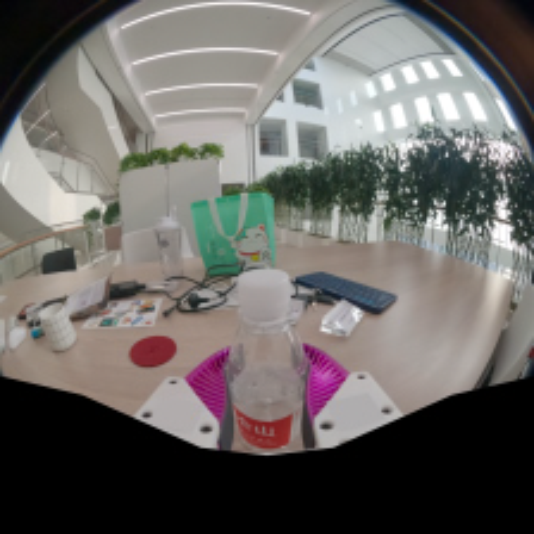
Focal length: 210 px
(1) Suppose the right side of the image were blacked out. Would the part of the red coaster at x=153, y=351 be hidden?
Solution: no
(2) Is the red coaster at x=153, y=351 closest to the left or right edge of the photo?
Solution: left
